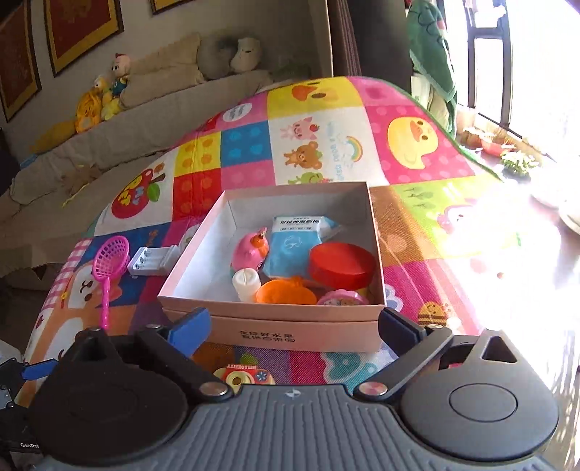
Tell me if the box @ (290, 332) is nearer to the camera than 50 cm. Answer yes or no.
Yes
40 cm — is the surface at (439, 69) closer than that to the camera? Answer yes or no.
No
Estimate depth: the surface at (241, 29). [cm] A rough figure will do.
100
Find the real distance, not the image one, between the box @ (290, 332) and the surface at (284, 358). [cm] A rough figure will do.
4
What distance is there between the surface at (294, 199) and the pink chick toy @ (250, 250) in cm? A rough figure will do.
12
Give me the depth of the surface at (222, 101). [cm] A rough figure will do.
106
Give me the depth of the surface at (284, 358). [cm] A rough figure will do.
24
